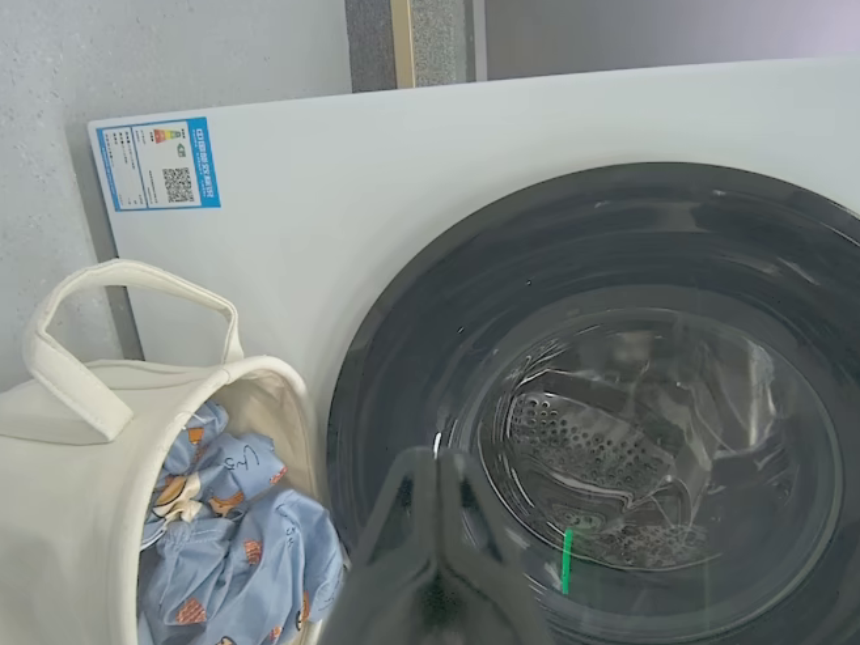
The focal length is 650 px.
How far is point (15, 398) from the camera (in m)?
0.42
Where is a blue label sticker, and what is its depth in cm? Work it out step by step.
Pixel: (159, 155)
Edges: (153, 121), (162, 209)
Span in the image = √((162 - 153)² + (209 - 121)²) = 88 px
Real span ≈ 6.4 cm
Depth = focal length × real span / span in the image = 650 × 6.4 / 88 = 47.3 cm
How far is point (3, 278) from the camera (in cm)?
46.2
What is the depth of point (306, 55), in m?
0.77
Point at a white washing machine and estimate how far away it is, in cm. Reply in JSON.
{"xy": [804, 309], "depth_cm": 42.5}
